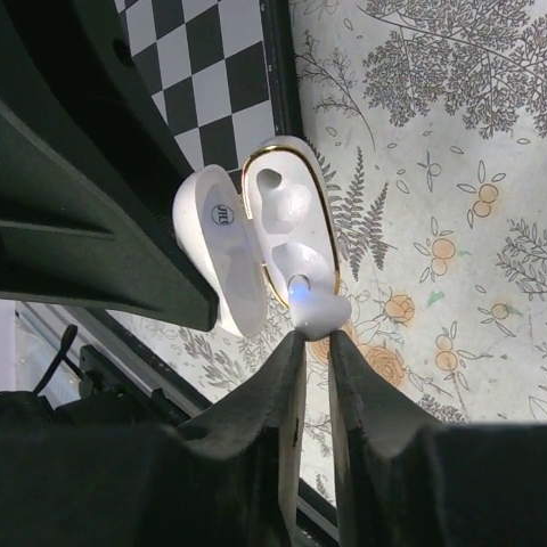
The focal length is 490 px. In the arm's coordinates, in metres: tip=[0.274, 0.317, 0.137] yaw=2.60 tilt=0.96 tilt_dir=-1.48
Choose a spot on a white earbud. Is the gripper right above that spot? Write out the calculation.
White earbud: pixel (319, 308)
Where the gripper would land: (316, 339)
Gap right in the picture ~ 0.003 m
Gap up in the picture ~ 0.010 m
Picture right, in the arm's axes = (cos(yaw), sin(yaw)) = (cos(2.60), sin(2.60)) = (-0.857, 0.516)
Picture up, in the arm's axes = (-sin(yaw), cos(yaw)) = (-0.516, -0.857)
Move = gap right * picture right + gap up * picture up = 0.003 * (-0.857, 0.516) + 0.010 * (-0.516, -0.857) = (-0.008, -0.007) m
New position = tip + move = (0.274, 0.317) + (-0.008, -0.007) = (0.266, 0.310) m
Distance to move = sqrt((-0.008)**2 + (-0.007)**2) = 0.011 m
Lined up (within 0.02 m)? 0.011 < 0.02, so yes
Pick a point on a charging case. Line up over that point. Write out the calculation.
Charging case: pixel (255, 238)
Where the gripper would land: (316, 339)
Gap right in the picture ~ -0.017 m
Gap up in the picture ~ 0.030 m
Picture right, in the arm's axes = (cos(yaw), sin(yaw)) = (cos(2.60), sin(2.60)) = (-0.857, 0.516)
Picture up, in the arm's axes = (-sin(yaw), cos(yaw)) = (-0.516, -0.857)
Move = gap right * picture right + gap up * picture up = -0.017 * (-0.857, 0.516) + 0.030 * (-0.516, -0.857) = (-0.001, -0.034) m
New position = tip + move = (0.274, 0.317) + (-0.001, -0.034) = (0.273, 0.283) m
Distance to move = sqrt((-0.001)**2 + (-0.034)**2) = 0.034 m
Lined up before moving (within 0.02 m)? 0.034 >= 0.02, so no
